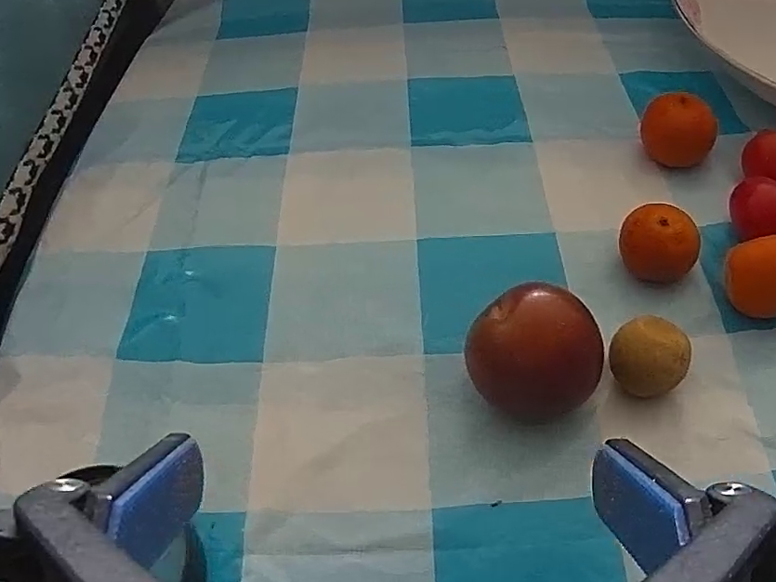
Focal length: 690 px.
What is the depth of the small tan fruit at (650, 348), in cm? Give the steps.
Real size ≈ 2.7 cm
Edges: (650, 315), (650, 399)
Apparent size = 399 - 315 = 84 px
Depth = focal length × real size / apparent size = 690 × 2.7 / 84 = 22.2 cm
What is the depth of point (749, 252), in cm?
22.5
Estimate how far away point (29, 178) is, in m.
0.28
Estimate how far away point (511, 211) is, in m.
0.28
